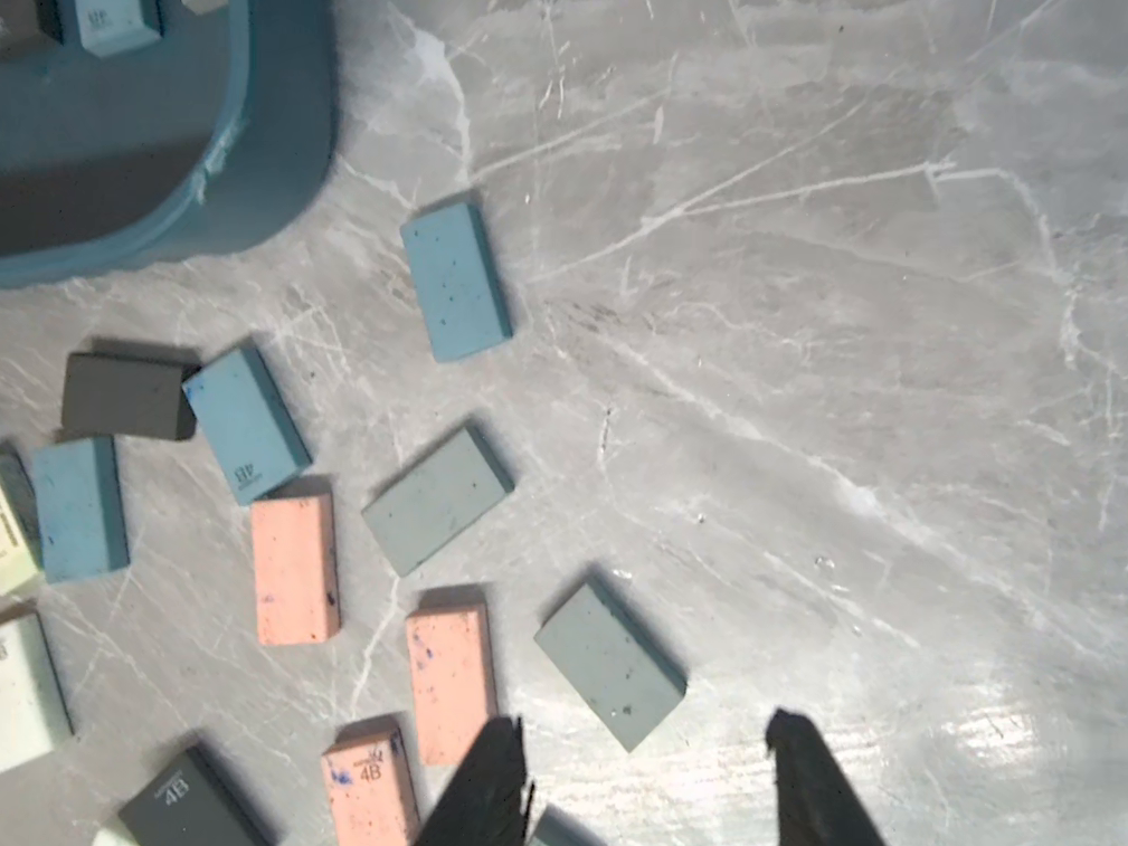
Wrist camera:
In the real world, how wide is the grey eraser (centimetres)? Just the number.
Answer: 2.9
Actual length of the grey eraser, please. I need it in centimetres. Just the number.
Answer: 4.7
Tell me how far into the scene the grey eraser sits, measured from the camera. I need it in centimetres. Just the number.
Answer: 23.5
